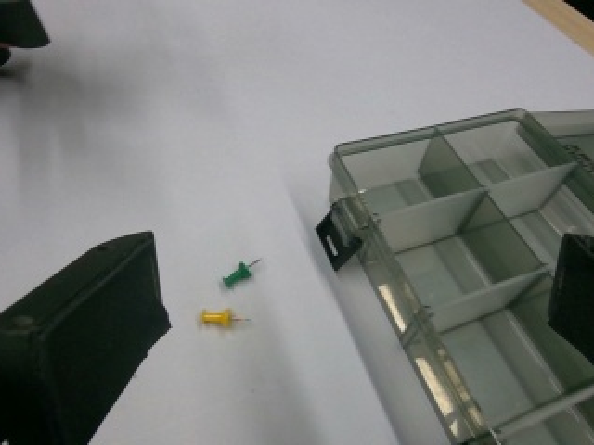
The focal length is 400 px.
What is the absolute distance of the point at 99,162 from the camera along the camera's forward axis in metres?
0.253

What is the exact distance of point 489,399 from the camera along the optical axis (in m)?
0.177

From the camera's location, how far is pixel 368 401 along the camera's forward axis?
176mm

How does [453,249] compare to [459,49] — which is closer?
[453,249]

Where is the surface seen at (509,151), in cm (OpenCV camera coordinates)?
(13.9, -4.7, 25.6)

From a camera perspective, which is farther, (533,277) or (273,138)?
(273,138)

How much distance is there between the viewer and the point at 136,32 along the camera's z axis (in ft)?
1.113

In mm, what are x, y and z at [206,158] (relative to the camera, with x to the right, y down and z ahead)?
(-56, -40, 258)

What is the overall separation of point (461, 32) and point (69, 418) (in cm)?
41.9

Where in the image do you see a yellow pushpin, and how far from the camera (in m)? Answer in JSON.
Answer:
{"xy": [218, 316], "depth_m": 0.192}

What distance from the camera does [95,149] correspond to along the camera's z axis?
259mm

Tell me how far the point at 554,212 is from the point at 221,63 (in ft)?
0.852

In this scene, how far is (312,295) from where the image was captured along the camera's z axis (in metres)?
0.205

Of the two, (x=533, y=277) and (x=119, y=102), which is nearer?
(x=533, y=277)

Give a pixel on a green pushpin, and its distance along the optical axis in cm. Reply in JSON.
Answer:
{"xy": [238, 273], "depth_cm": 20.5}

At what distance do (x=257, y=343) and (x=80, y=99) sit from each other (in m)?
0.216

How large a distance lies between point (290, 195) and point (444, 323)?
11.4 cm

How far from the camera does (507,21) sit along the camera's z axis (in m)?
0.390

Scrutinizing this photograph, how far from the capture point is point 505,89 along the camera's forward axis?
32.0 centimetres
